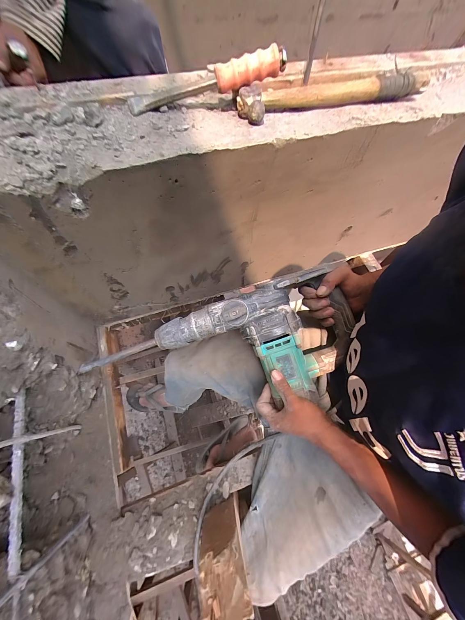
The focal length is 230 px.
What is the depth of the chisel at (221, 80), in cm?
33.8
